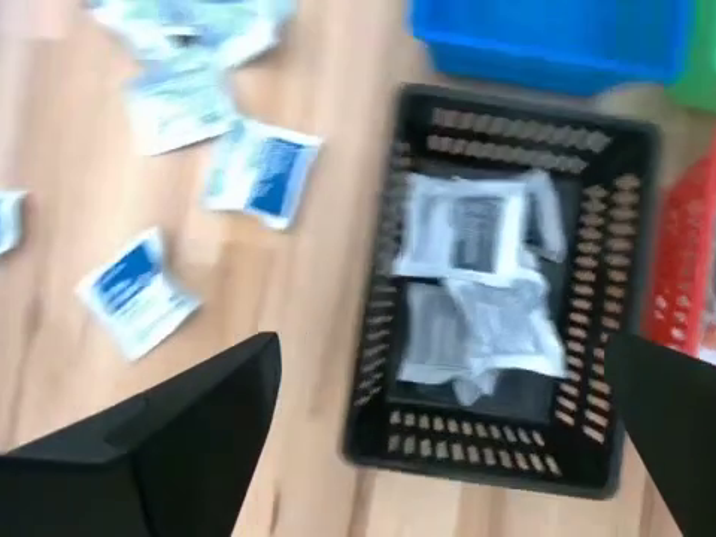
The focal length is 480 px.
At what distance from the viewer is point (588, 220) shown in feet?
0.74

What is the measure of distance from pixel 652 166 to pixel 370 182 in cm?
13.0

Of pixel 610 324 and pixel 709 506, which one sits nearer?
pixel 709 506

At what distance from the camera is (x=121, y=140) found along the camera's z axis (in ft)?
0.85

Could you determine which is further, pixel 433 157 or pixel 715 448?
pixel 433 157

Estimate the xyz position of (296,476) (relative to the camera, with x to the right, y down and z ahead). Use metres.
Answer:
(-0.031, 0.105, 0.246)

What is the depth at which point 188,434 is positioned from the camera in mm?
72

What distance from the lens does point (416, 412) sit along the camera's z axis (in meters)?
0.23

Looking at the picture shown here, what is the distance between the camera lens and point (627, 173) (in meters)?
0.20

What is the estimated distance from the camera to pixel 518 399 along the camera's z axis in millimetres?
233

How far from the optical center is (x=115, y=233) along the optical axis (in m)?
0.26

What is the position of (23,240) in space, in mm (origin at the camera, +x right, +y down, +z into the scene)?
(-169, -14, 262)

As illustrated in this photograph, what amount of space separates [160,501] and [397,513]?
20.3 centimetres

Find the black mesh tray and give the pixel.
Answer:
(603,284)

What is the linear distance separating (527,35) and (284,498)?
26.9 cm

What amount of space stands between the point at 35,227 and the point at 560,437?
11.03 inches

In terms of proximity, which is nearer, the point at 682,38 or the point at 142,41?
the point at 682,38

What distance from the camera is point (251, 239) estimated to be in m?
0.25
